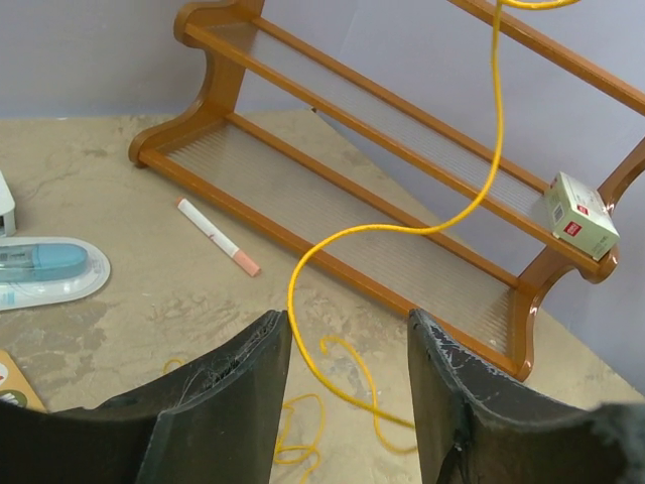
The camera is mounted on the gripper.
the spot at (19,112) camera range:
50.3 cm
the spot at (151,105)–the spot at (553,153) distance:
55.6 cm
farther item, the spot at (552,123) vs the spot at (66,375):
The spot at (552,123)
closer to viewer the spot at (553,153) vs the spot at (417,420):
The spot at (417,420)
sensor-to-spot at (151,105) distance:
59.8 cm
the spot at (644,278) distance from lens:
54.2 cm
